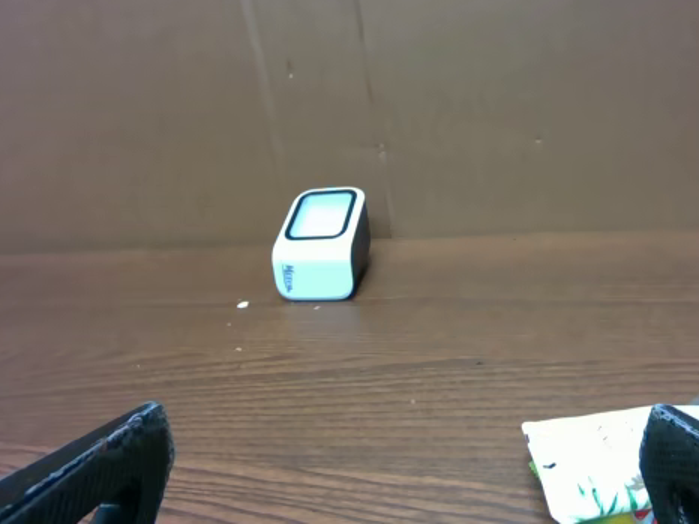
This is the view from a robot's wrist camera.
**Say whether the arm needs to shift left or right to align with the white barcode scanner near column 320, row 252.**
left

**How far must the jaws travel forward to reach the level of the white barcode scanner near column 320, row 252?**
15.5 in

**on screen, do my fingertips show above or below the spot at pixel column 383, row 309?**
below

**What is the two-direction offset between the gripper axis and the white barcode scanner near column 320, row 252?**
3.6 in to the left; 5.6 in down

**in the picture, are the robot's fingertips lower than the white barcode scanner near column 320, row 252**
yes

